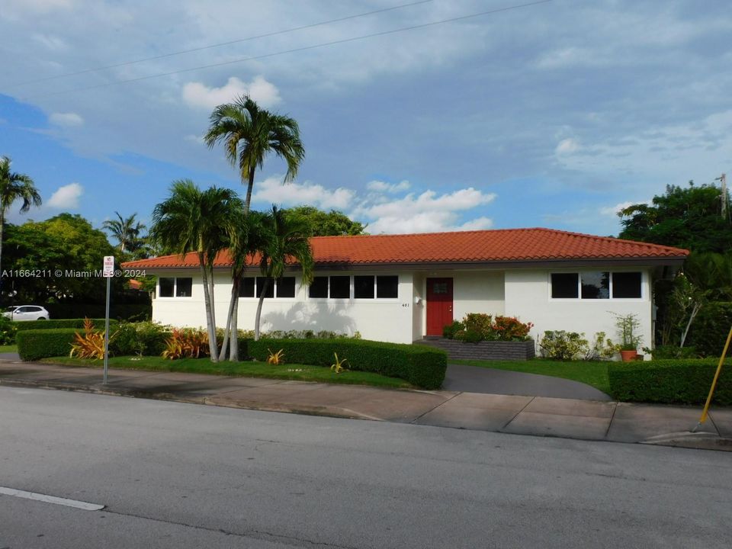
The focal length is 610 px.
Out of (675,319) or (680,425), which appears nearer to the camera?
(680,425)

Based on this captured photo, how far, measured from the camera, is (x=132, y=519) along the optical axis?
5031 millimetres

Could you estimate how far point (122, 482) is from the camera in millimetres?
6141

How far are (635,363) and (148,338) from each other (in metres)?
14.2

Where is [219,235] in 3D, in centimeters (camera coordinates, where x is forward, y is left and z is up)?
(1617, 391, 102)

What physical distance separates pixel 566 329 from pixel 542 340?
787mm

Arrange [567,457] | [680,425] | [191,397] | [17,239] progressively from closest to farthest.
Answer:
[567,457]
[680,425]
[191,397]
[17,239]

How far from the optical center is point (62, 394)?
13.0m

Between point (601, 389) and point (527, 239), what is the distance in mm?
9581

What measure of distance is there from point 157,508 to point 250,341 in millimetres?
12534

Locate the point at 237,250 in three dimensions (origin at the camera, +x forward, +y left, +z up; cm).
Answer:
(1591, 336, 63)

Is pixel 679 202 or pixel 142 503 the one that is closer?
pixel 142 503

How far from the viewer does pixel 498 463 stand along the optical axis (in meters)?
7.21

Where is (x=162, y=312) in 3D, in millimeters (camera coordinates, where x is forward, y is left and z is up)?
(24922, 8364, -1548)

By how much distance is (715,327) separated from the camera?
16.8 meters

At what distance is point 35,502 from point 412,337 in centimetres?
1592

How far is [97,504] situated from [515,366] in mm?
13199

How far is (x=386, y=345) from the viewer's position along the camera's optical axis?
48.2ft

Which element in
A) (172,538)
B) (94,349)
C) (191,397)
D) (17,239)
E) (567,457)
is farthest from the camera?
(17,239)

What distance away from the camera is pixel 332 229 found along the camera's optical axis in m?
52.3

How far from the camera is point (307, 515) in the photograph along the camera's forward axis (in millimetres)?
5191

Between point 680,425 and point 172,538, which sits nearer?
point 172,538

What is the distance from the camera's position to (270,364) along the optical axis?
1653 centimetres
